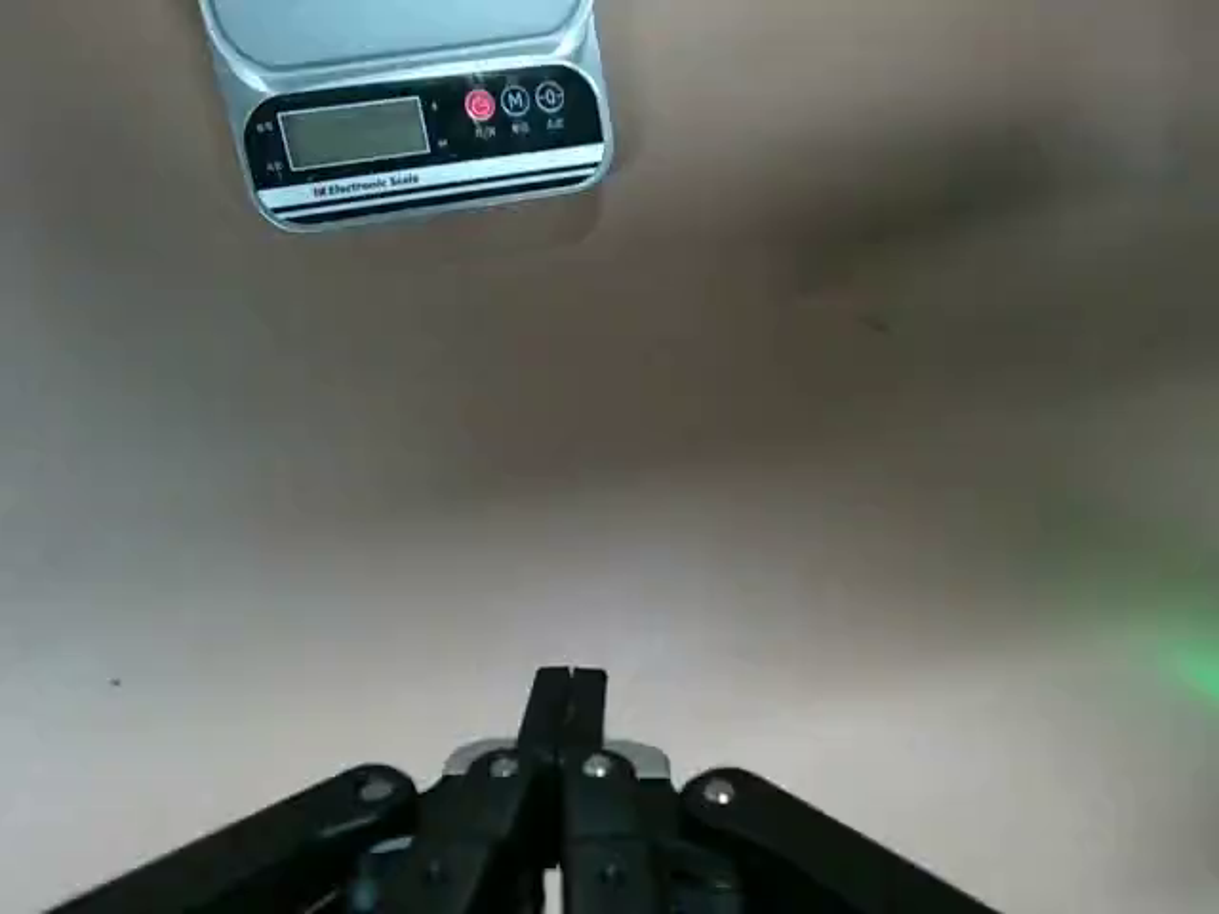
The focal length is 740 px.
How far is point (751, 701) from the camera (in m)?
0.398
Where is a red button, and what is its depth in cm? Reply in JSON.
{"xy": [480, 103], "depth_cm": 30.0}
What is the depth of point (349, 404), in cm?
32.8
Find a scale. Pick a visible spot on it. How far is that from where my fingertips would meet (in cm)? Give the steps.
Where the fingertips would meet: pixel (573, 707), depth ~ 15.6 cm
Scale: pixel (378, 109), depth ~ 29.2 cm
Ahead = object depth - fingertip depth = 29.2 - 15.6 = 13.6 cm
Right of the fingertips ~ -8.5 cm
Down from the fingertips ~ -19.3 cm
Total distance = sqrt(ahead**2 + right**2 + down**2) = sqrt(13.6**2 + (-8.5)**2 + (-19.3)**2) = 25.1 cm
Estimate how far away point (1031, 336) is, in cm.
39.9
